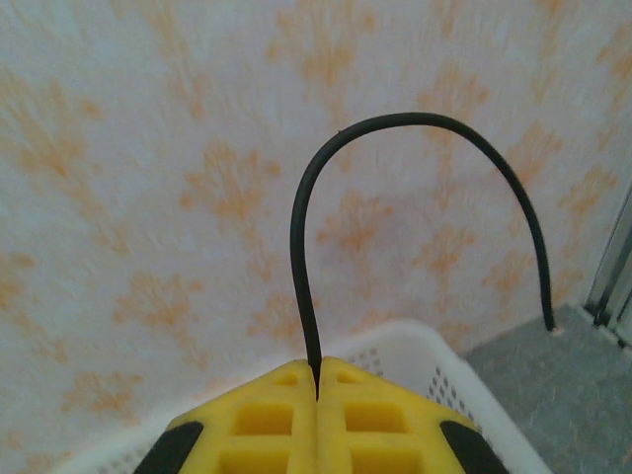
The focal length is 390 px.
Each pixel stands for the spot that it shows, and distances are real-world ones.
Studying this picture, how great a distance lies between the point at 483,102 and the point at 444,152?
0.04m

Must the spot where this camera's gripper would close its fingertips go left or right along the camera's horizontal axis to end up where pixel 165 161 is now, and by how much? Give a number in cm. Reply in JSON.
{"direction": "left", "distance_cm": 8.1}

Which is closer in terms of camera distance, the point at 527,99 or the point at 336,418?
the point at 336,418

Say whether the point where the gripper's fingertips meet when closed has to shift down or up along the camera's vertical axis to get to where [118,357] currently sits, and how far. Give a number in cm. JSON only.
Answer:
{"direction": "down", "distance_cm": 5.1}

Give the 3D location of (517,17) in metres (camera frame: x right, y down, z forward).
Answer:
(0.114, -0.125, 0.220)

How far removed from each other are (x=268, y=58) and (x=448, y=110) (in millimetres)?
119

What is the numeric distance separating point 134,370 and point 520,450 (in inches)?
10.63

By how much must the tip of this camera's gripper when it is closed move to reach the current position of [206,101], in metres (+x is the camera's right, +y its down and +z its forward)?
(-0.057, -0.101, 0.098)

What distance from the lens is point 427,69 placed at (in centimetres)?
22.1

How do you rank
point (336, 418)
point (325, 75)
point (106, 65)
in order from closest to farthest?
point (336, 418), point (106, 65), point (325, 75)

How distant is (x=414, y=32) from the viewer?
20.6cm

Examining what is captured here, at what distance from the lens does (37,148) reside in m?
0.18

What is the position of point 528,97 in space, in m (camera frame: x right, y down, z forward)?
(0.140, -0.091, 0.256)

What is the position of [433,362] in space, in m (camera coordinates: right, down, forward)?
(0.093, 0.106, 0.316)

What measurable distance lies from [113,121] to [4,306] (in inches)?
5.08

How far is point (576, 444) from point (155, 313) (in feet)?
1.20

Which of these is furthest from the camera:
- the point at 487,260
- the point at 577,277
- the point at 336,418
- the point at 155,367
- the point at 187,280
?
the point at 577,277

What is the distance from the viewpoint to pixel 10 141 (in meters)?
0.17

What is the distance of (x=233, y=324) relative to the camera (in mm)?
286

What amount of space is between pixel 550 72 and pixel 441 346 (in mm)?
214

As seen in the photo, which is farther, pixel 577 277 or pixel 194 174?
pixel 577 277

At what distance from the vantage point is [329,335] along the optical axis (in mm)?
333

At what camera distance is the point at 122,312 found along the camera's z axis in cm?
24.7

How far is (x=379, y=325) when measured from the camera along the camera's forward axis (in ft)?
1.13

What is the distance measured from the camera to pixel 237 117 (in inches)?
7.91

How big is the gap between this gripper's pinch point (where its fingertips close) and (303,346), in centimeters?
24.4

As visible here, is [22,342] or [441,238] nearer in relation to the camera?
[22,342]
